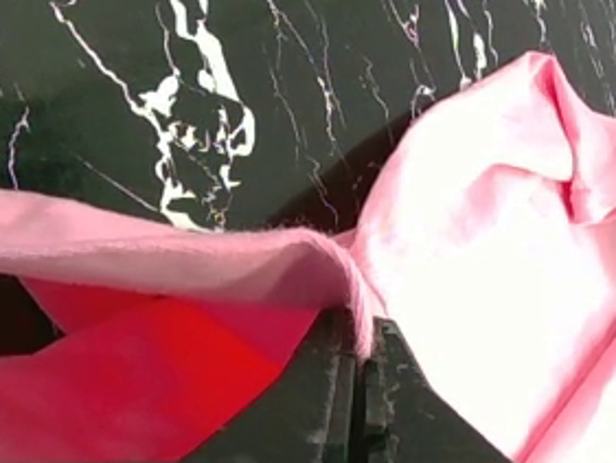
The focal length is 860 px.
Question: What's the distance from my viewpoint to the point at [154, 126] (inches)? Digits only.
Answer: 11.6

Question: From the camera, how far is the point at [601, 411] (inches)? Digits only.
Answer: 19.2

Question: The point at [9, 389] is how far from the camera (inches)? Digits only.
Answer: 9.2

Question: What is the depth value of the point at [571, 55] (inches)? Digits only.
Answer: 23.6

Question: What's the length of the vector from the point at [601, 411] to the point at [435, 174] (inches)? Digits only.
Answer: 7.5

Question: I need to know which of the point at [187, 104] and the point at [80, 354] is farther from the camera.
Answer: point at [187, 104]

